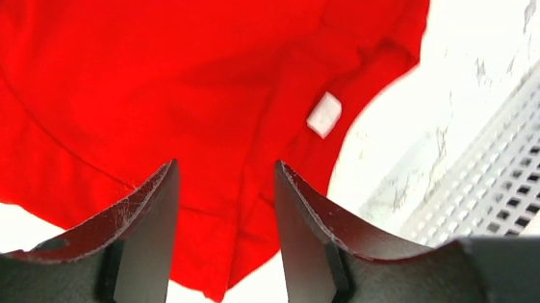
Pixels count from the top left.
The red cloth at column 137, row 51 is where the white label has to end up. Which way does it move, left or right?
Answer:
Left
With respect to the white label, does the red cloth at column 137, row 51 appear down or up in the frame?
Answer:
Up
